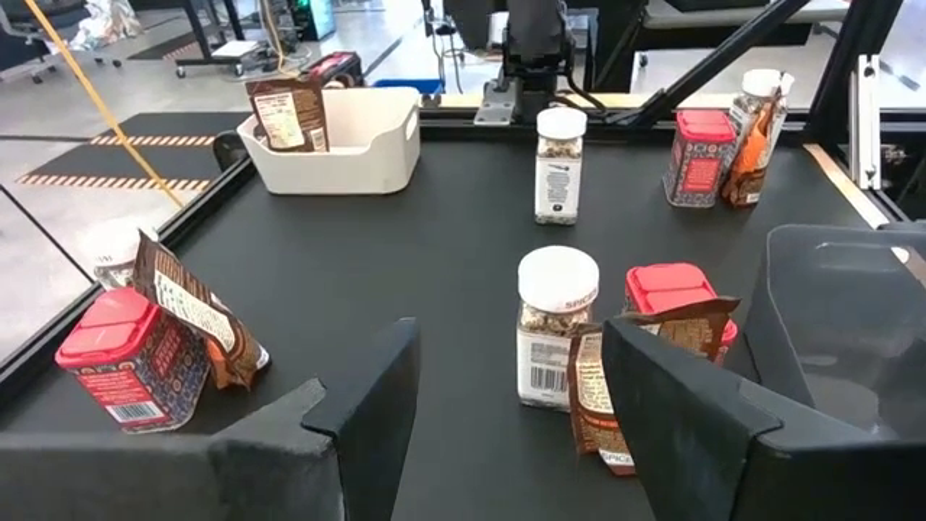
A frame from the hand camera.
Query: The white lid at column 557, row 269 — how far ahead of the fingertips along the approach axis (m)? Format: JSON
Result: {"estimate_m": 0.153}
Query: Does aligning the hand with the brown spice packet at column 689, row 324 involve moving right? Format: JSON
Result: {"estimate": true}
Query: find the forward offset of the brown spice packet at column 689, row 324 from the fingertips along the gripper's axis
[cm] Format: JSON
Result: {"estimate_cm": 10.9}
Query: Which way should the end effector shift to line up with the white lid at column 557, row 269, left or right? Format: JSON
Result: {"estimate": "right"}
